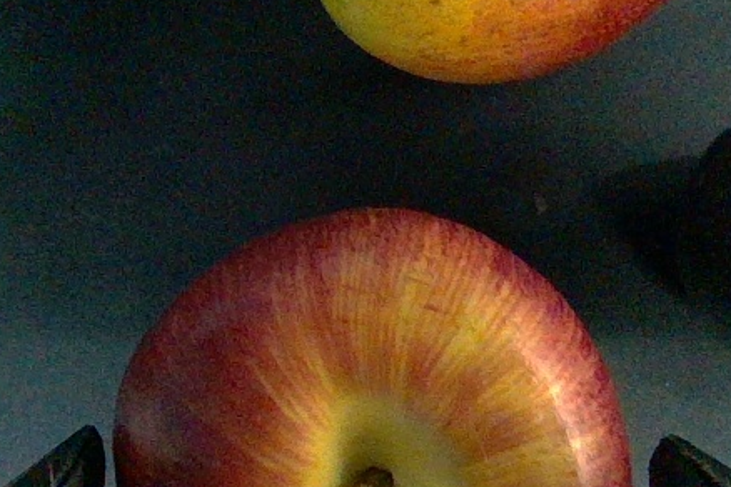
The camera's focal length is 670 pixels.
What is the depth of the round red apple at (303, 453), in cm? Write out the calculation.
Physical size ~ 6.8 cm
Opposite edges: (114, 453), (628, 453)
Apparent size = 628 - 114 = 514 px
Distance = focal length * physical size / apparent size = 670 * 6.8 / 514 = 8.9 cm
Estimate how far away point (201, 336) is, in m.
0.085
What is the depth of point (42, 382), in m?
0.151
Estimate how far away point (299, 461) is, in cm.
8.1
